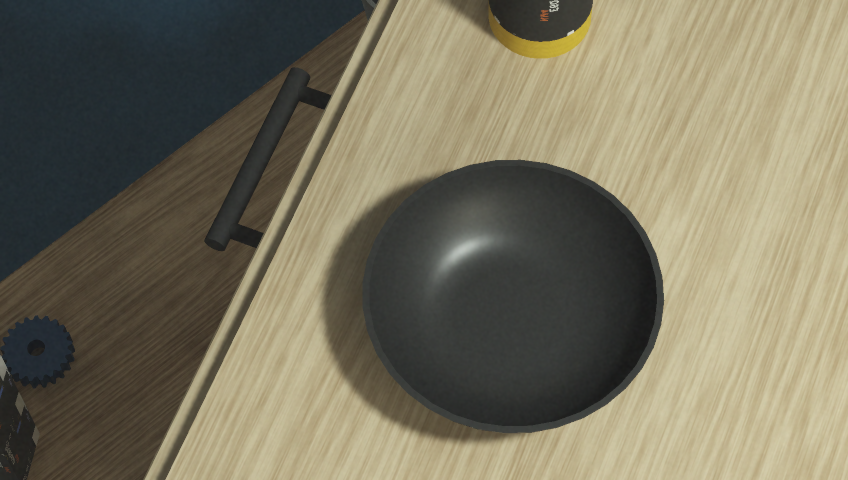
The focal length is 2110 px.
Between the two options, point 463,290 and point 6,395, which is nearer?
point 463,290

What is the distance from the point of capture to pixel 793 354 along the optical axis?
916 mm

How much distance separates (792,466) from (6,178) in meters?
1.401

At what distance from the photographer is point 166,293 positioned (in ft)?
4.390

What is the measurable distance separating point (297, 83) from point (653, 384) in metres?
0.245

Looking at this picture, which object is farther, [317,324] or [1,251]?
[1,251]

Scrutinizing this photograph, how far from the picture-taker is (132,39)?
2.228 m

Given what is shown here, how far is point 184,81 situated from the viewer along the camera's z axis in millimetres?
2204

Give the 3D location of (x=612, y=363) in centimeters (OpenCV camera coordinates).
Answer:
(8.0, 5.3, 90.0)

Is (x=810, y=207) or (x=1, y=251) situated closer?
(x=810, y=207)

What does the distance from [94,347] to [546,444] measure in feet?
1.628

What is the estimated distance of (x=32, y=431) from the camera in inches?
50.33

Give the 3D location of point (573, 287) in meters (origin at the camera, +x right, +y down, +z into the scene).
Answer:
(0.066, 0.021, 0.927)

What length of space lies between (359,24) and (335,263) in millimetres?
510

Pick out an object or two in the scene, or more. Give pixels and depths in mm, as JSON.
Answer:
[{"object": "bowl", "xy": [513, 296], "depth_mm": 926}]

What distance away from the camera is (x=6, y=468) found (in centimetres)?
124.9

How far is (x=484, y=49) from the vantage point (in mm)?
988

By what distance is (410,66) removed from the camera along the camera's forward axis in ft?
3.229
